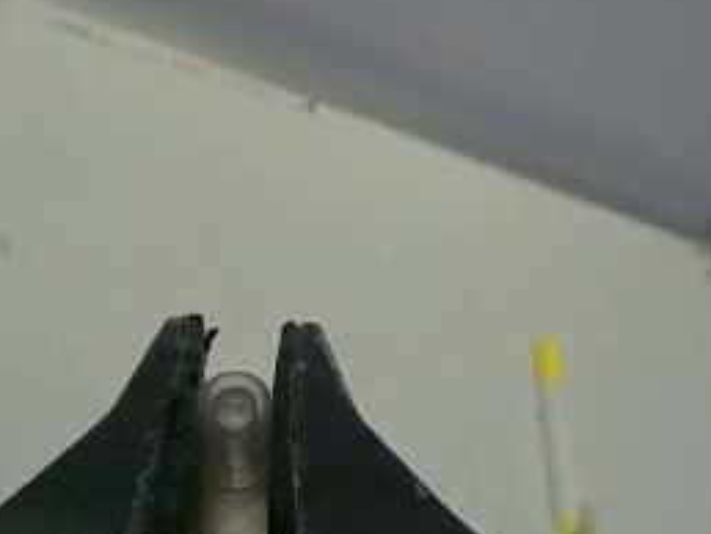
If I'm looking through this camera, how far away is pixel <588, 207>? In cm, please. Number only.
81.4
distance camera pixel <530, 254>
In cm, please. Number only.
74.5
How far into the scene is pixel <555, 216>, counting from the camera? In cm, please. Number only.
78.5
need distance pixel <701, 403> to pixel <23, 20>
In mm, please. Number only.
537
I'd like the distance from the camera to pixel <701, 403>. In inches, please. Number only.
31.2
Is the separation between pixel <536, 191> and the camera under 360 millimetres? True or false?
False
